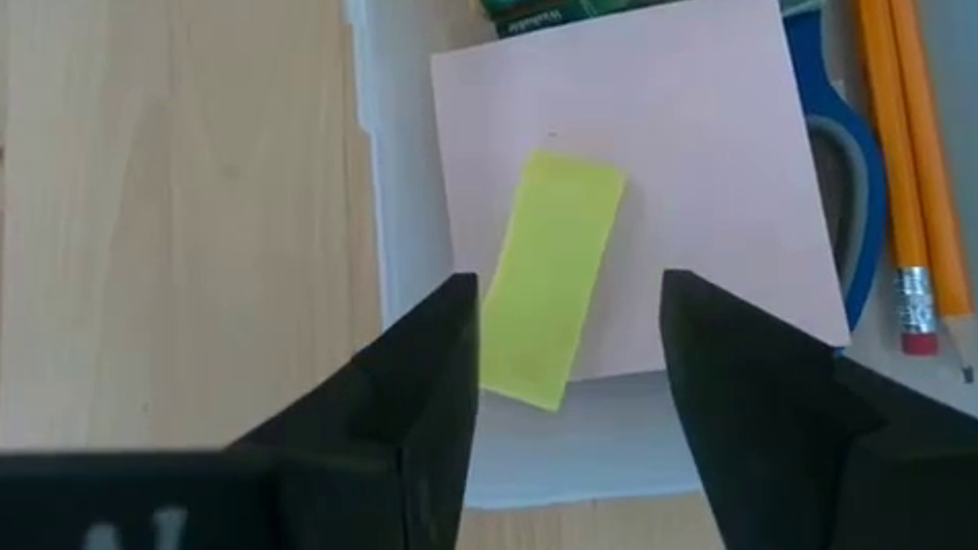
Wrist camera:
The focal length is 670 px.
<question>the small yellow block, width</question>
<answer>1.9 cm</answer>
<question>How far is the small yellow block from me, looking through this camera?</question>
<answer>13.1 cm</answer>
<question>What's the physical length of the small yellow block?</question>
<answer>4.9 cm</answer>
